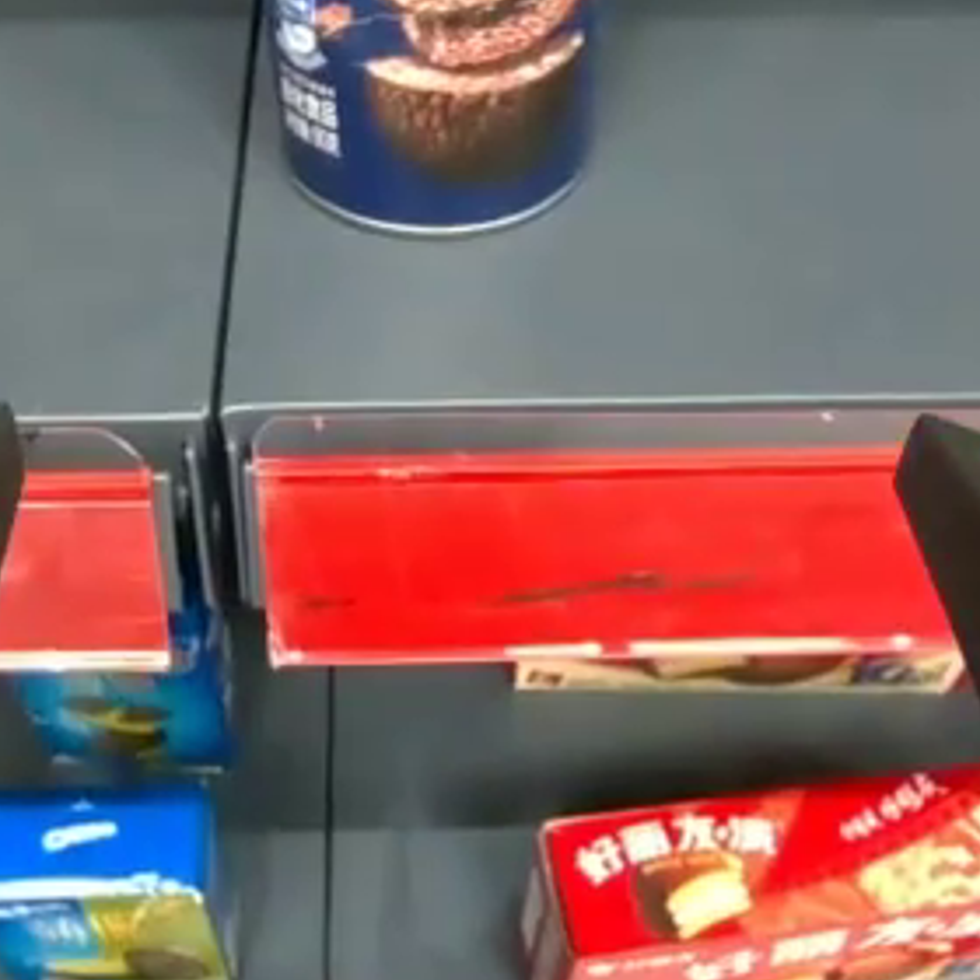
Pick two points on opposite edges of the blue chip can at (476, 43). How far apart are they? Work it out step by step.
Real size ≈ 6.2 cm
Edge pixels: (274, 43), (589, 43)
Apparent size = 589 − 274 = 315 px
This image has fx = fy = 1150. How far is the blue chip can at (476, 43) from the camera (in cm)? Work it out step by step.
Distance from the camera = focal length × real size / apparent size = 1150 × 6.2 / 315 = 22.6 cm
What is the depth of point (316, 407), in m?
0.213
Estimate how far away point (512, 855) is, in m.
0.583
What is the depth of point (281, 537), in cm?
21.0
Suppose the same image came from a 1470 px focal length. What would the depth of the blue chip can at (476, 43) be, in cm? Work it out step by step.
Distance from the camera = focal length × real size / apparent size = 1470 × 6.2 / 315 = 28.9 cm
